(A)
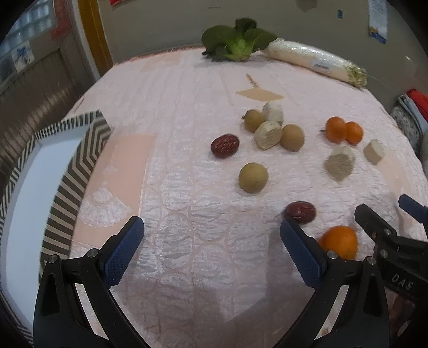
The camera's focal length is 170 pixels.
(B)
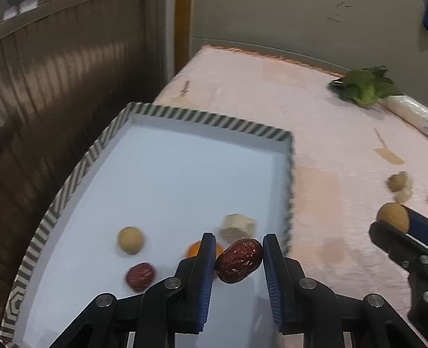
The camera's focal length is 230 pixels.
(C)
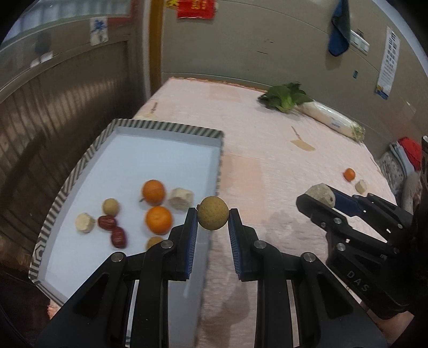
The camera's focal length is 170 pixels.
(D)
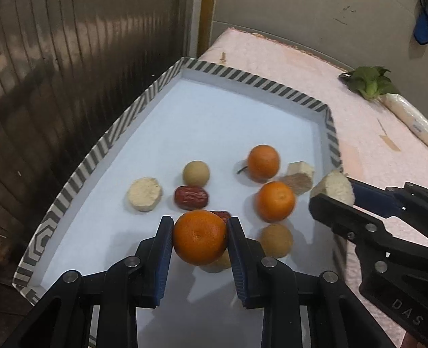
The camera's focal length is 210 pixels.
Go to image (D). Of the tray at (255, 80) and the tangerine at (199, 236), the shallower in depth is the tangerine.
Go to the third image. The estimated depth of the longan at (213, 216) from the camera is one hundred eight millimetres.
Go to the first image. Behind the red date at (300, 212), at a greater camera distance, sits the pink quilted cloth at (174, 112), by ninety-six millimetres.
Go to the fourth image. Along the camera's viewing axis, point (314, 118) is two hundred seventy-five millimetres out.
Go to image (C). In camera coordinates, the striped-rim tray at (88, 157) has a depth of two hundred twenty-three millimetres.
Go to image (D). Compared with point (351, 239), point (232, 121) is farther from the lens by one hundred forty-nine millimetres.
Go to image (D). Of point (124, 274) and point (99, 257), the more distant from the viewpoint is point (99, 257).
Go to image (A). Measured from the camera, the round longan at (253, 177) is one hundred twenty-three millimetres away.
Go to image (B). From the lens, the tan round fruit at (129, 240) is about one hundred eighty-five millimetres away.
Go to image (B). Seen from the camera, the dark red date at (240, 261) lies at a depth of one hundred five millimetres.
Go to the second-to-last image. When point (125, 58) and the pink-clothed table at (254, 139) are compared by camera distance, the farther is point (125, 58).
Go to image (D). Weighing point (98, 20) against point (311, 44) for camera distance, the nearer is point (98, 20).
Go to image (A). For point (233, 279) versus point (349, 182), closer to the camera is point (233, 279).
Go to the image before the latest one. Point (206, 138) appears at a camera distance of two hundred ninety-seven millimetres.
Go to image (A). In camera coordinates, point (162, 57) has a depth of three hundred eighty-two millimetres.
